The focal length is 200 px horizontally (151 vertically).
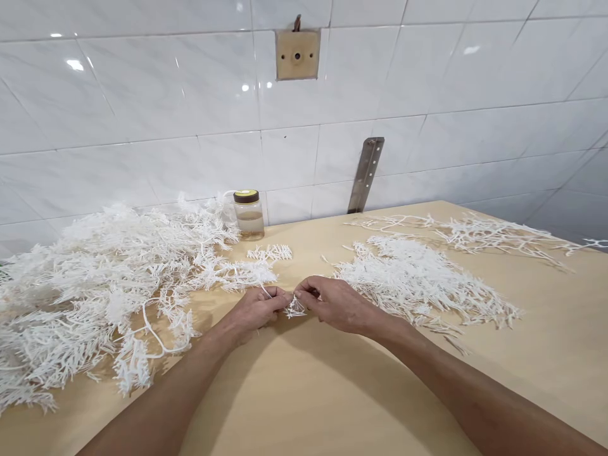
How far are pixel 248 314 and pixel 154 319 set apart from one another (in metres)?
0.212

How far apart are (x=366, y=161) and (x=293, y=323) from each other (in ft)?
1.912

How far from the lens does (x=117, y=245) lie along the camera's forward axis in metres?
0.290

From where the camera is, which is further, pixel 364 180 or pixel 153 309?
pixel 364 180

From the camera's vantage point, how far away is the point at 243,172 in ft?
1.683

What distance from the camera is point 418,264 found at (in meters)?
0.484

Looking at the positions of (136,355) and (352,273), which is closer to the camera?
(136,355)

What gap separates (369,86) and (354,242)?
0.474m

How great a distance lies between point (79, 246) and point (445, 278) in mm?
715

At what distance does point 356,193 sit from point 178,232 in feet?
1.839

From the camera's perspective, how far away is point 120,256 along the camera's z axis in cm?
31.3

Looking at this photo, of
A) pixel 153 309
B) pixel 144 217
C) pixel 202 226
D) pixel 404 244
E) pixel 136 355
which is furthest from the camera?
pixel 404 244

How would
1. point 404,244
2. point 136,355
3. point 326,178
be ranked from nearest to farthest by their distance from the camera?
1. point 136,355
2. point 404,244
3. point 326,178

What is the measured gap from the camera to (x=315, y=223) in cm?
67.0

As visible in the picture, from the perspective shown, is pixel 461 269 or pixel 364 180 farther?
pixel 364 180

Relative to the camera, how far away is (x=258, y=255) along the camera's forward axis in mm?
497

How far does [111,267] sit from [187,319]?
18.8cm

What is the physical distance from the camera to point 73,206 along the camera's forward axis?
382 millimetres

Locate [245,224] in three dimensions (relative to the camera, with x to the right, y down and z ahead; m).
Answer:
(-0.160, -0.012, 0.534)

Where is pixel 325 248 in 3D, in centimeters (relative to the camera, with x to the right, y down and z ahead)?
(5.1, 7.0, 55.4)

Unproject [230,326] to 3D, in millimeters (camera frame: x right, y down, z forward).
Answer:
(-99, 182, 260)

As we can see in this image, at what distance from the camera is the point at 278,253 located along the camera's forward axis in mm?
511

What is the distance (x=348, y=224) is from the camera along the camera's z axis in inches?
26.39
